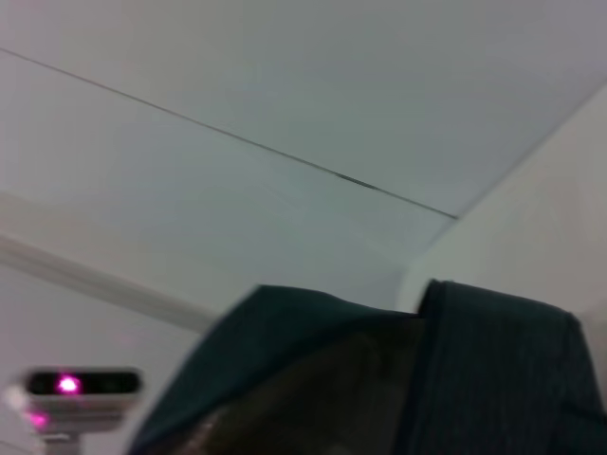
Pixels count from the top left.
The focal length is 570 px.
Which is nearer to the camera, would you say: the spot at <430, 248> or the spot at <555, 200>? The spot at <555, 200>.
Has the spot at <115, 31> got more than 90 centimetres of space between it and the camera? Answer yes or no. No.
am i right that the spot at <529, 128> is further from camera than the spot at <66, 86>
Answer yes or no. No.
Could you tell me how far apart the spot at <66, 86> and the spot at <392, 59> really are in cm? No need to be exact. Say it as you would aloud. Thirty-six centimetres.
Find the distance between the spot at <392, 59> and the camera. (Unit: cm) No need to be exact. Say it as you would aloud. Forty-six centimetres.
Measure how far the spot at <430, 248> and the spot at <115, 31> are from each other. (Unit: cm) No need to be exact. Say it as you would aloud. Forty-three centimetres.
